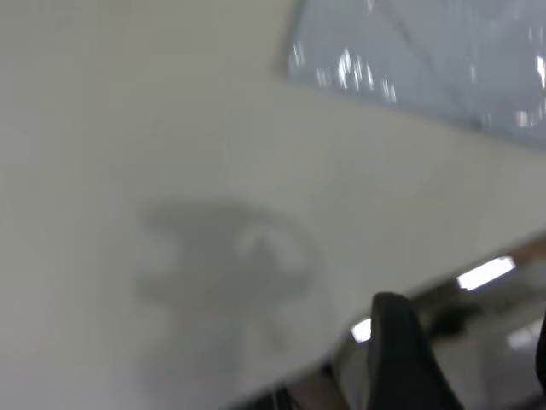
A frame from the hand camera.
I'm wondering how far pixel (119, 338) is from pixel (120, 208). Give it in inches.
5.0in

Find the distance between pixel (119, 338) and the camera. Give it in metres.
0.511m

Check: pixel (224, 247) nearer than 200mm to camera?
no

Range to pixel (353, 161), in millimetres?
537mm

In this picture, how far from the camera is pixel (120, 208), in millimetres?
511mm

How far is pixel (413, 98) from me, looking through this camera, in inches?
21.3in

